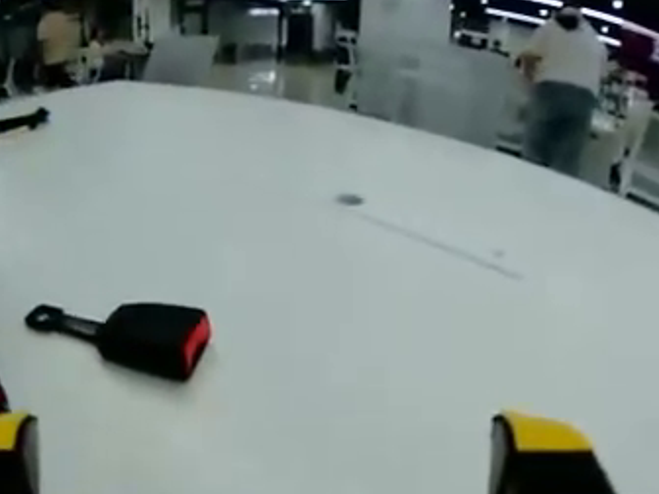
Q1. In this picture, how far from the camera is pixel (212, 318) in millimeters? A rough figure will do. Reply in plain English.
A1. Estimated at 322 mm.

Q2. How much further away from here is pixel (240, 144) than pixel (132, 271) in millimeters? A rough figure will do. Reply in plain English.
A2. I'd say 415 mm.

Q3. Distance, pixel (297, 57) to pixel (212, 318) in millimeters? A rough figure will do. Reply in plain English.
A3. Somewhere around 5899 mm.

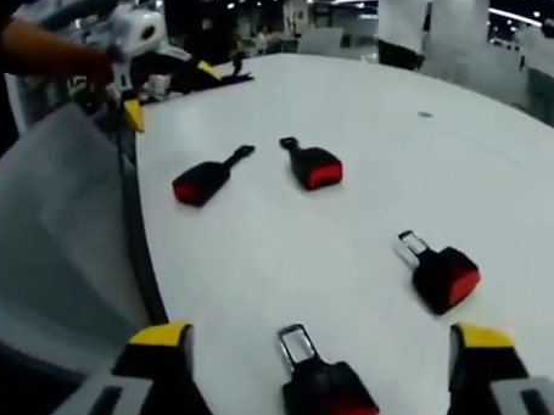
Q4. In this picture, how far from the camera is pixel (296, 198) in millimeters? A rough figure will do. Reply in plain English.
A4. Estimated at 308 mm.

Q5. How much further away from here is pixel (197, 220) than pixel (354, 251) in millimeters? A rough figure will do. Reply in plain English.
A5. I'd say 61 mm.

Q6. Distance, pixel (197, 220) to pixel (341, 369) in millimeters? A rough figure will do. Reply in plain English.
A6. Somewhere around 228 mm.

